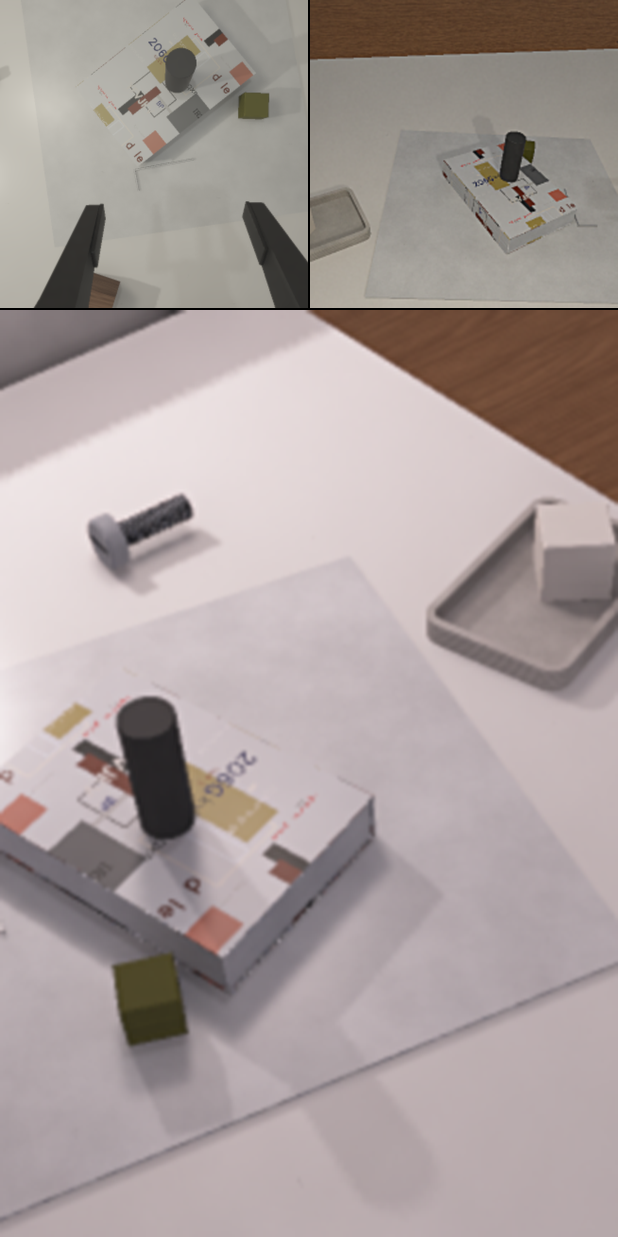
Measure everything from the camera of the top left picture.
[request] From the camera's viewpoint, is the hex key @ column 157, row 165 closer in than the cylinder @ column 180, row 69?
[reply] Nope.
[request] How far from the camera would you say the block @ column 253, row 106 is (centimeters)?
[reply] The block @ column 253, row 106 sits about 36.3 cm away.
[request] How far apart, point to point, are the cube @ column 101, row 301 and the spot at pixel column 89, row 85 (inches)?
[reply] Just about 10.8 in.
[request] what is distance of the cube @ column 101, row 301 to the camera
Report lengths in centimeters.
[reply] The camera is 36.9 cm from the cube @ column 101, row 301.
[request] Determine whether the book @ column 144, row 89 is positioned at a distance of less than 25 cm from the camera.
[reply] Nope.
